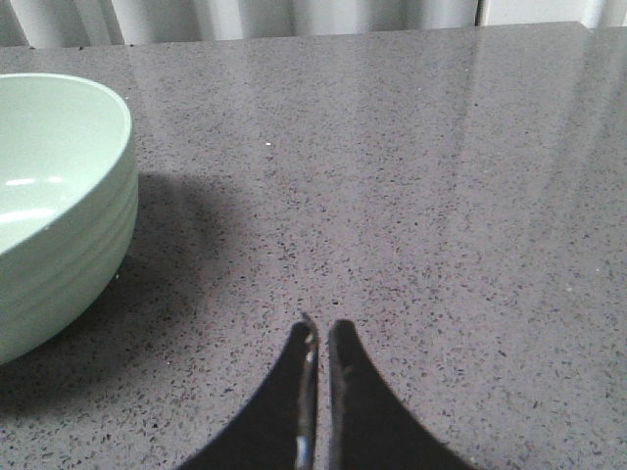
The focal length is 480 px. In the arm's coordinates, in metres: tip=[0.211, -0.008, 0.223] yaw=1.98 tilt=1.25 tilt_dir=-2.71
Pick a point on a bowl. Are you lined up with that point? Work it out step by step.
Bowl: at (69, 168)
Spot straight below the gripper: below the image
Gap right in the image ≈ -0.164 m
Gap up in the image ≈ 0.198 m
Image right, in the arm's axes = (cos(yaw), sin(yaw)) = (cos(1.98), sin(1.98)) = (-0.398, 0.917)
Image up, in the arm's axes = (-sin(yaw), cos(yaw)) = (-0.917, -0.398)
Move = gap right * image right + gap up * image up = -0.164 * (-0.398, 0.917) + 0.198 * (-0.917, -0.398) = (-0.116, -0.229) m
New position = tip + move = (0.211, -0.008) + (-0.116, -0.229) = (0.095, -0.237) m
Length of the move = sqrt((-0.116)^2 + (-0.229)^2) = 0.257 m
Lined up (within 0.02 m)? 0.257 >= 0.02, so no
